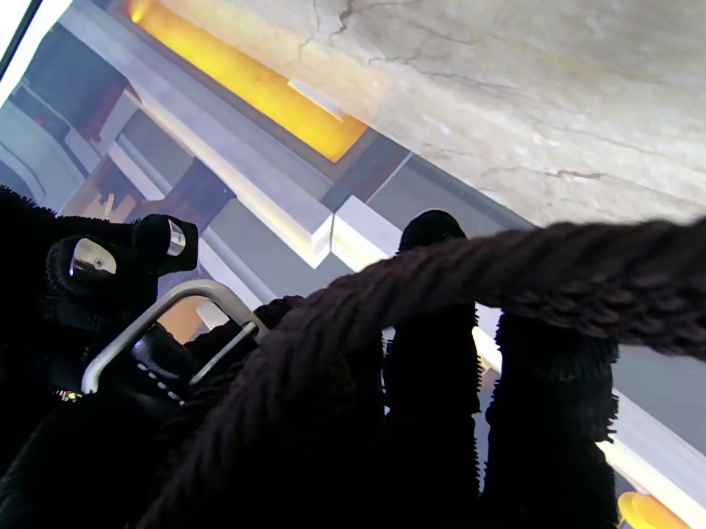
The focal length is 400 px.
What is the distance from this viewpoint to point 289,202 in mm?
526

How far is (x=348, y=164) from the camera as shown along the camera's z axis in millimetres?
516

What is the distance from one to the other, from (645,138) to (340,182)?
35.8cm

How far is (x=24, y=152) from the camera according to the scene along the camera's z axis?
30.45 inches

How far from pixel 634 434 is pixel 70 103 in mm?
999

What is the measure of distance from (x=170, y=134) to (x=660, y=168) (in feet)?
2.139

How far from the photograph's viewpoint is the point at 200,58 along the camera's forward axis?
676 mm

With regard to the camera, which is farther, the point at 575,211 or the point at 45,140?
the point at 45,140

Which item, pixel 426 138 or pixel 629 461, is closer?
pixel 629 461

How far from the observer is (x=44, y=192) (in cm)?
73.0

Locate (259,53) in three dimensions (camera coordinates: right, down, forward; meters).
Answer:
(-0.133, -0.297, 0.570)

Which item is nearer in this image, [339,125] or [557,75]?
[557,75]

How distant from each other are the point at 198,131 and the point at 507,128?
51.1cm

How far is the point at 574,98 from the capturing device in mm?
194

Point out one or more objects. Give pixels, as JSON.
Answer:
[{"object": "dark braided belt", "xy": [536, 280]}]

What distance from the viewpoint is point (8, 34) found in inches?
29.85

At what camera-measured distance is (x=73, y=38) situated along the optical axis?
2.585 feet

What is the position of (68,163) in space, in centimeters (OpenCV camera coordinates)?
(-52.8, -18.7, 72.3)
